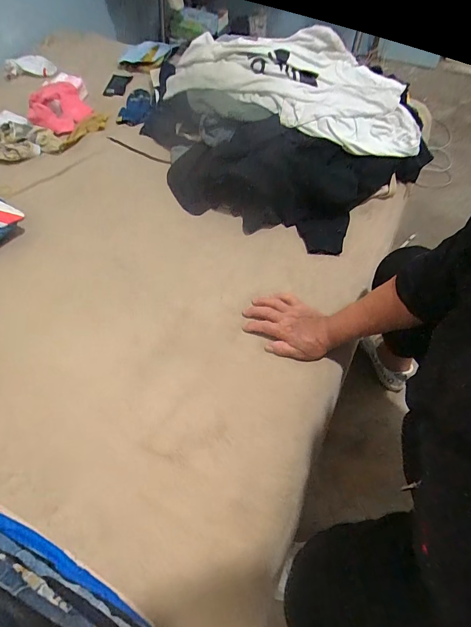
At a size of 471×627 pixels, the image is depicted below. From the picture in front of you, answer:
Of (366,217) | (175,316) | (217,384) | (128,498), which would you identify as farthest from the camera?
(366,217)

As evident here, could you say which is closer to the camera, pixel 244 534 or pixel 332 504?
pixel 244 534

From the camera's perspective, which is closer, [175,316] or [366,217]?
[175,316]

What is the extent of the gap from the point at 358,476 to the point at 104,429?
2.036 ft

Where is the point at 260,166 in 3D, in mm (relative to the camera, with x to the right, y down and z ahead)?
(62, -374, 871)

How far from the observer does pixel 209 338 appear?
2.208 ft

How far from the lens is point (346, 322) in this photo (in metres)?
0.594

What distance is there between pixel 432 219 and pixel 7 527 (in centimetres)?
146.4

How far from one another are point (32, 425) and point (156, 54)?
134.0cm

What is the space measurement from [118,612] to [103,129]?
45.65 inches

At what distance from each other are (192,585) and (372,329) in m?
0.455

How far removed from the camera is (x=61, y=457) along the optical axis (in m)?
0.544

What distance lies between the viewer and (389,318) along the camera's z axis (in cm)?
55.8

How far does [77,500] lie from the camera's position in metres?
0.515

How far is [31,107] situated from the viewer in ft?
3.150

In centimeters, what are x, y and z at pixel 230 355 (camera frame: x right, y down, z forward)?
(-1.0, 8.0, 65.1)

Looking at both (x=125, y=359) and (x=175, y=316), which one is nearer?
(x=125, y=359)

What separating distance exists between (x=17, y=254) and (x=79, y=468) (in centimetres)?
51.7

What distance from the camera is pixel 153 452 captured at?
1.813ft

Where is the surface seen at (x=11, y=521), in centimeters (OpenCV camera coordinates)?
(-31.5, 29.3, 48.4)

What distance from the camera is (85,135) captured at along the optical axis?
1019 millimetres

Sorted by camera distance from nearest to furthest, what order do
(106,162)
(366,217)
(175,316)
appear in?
1. (175,316)
2. (366,217)
3. (106,162)

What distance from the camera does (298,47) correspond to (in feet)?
2.387
